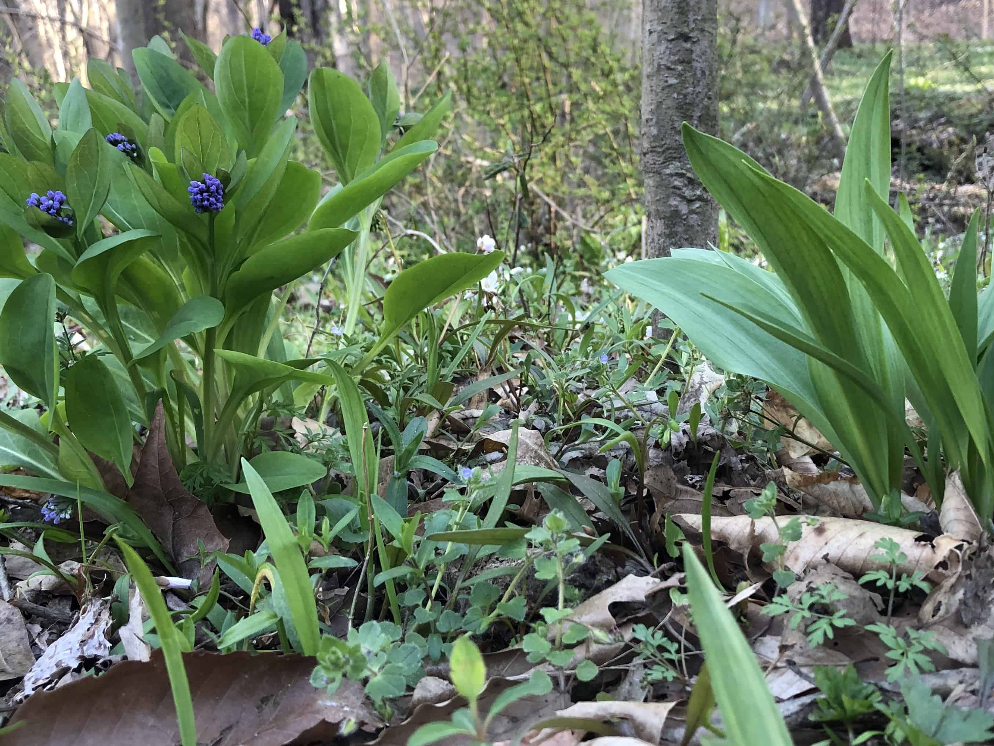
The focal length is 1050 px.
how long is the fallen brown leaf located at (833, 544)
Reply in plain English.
My estimate is 113 millimetres.

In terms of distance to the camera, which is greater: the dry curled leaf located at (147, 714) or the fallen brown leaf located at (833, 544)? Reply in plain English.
It's the fallen brown leaf.

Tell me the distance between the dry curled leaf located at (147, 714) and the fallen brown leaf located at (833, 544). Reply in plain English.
Around 262 millimetres, point to point.

